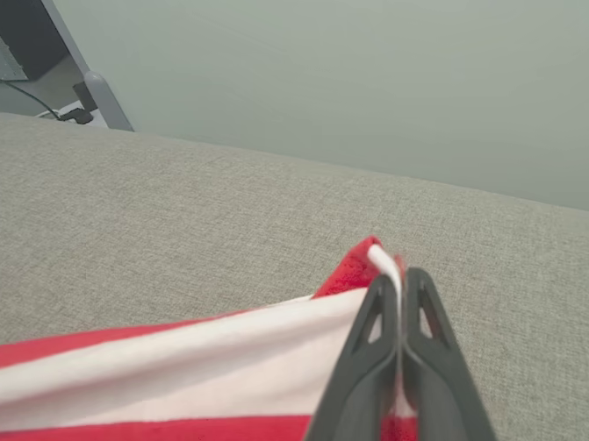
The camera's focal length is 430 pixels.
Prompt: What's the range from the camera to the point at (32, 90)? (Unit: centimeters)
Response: 133.8 cm or so.

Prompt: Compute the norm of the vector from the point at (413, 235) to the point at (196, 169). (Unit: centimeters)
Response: Somewhere around 14.7 cm.

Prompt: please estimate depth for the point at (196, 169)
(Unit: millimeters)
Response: That's 290 mm.

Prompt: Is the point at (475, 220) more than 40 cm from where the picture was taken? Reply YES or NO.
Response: NO

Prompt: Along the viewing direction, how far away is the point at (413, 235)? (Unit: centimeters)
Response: I'd estimate 20.9 cm.

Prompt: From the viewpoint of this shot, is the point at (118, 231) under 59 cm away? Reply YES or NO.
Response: YES

